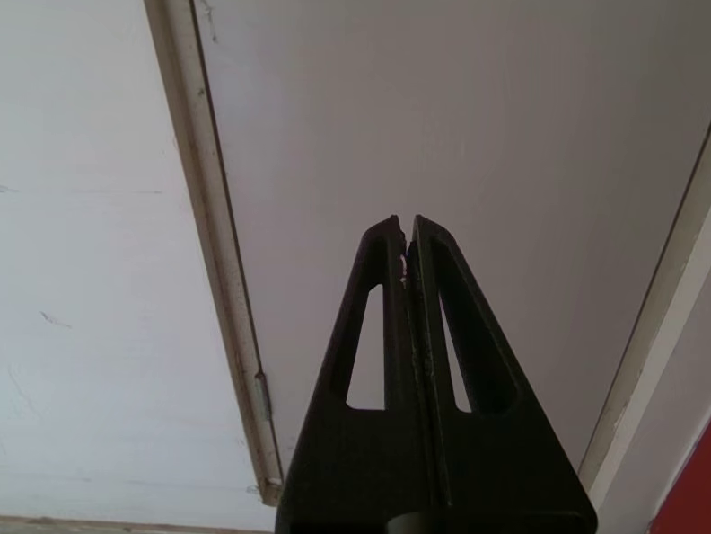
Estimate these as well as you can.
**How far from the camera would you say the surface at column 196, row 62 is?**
It's about 23.0 inches away.

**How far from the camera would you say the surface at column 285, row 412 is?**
It's about 37.0 inches away.

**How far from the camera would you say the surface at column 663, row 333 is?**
It's about 29.6 inches away.

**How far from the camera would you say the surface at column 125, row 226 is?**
It's about 27.0 inches away.

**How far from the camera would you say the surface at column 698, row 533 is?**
It's about 32.9 inches away.

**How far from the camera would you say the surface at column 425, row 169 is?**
It's about 25.2 inches away.

